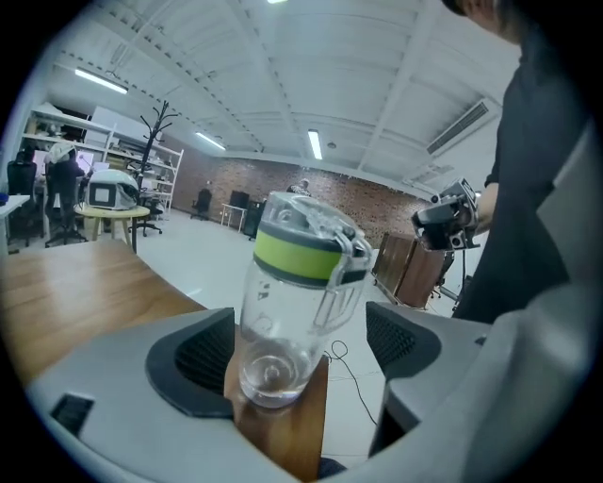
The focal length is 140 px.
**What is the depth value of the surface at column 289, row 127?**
268 cm

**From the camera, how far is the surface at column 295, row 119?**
250 cm

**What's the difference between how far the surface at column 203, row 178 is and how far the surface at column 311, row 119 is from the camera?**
201 cm

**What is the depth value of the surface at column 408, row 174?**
325 cm

